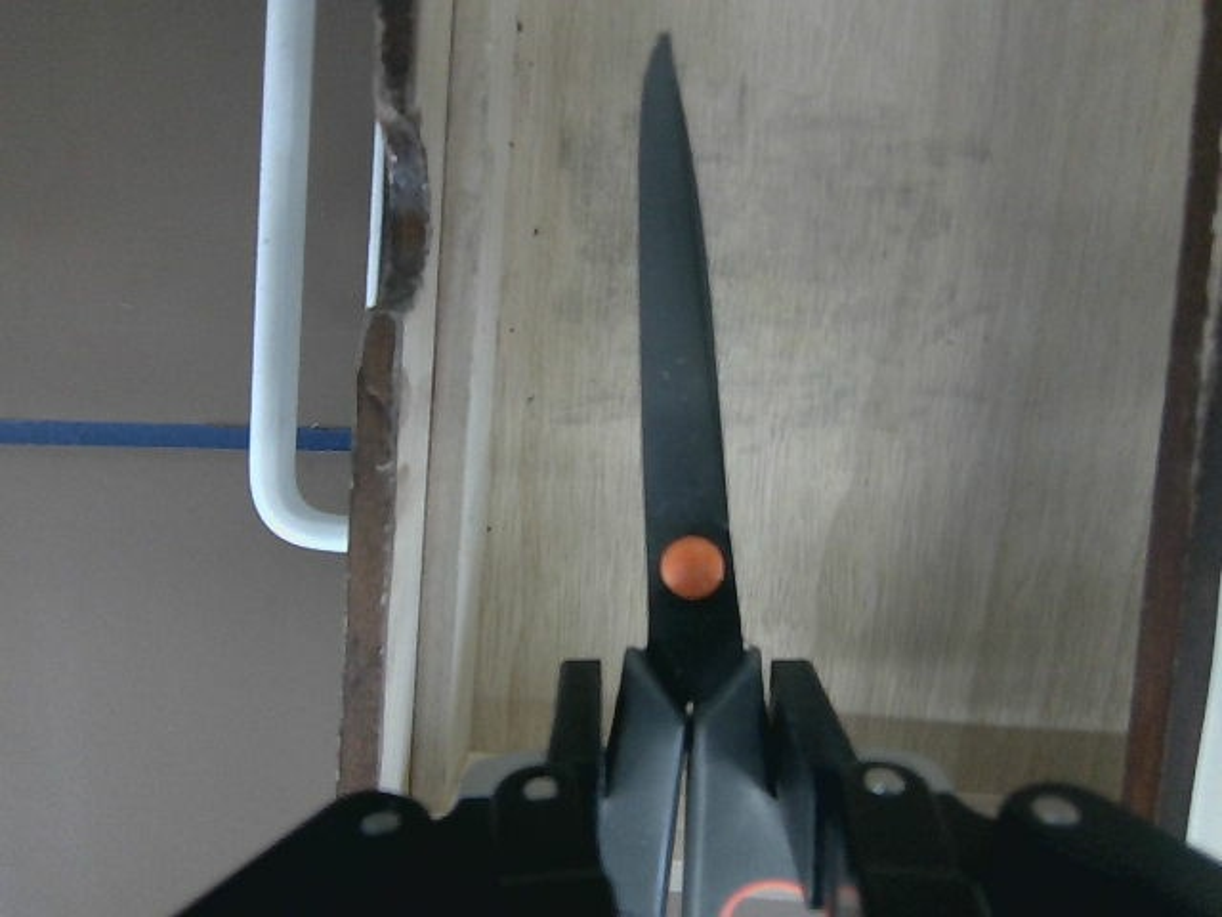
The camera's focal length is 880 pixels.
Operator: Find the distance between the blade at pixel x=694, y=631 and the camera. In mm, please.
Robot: 142
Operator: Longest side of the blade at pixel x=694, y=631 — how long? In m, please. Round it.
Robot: 0.11
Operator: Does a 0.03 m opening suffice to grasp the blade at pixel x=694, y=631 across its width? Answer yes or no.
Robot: Yes
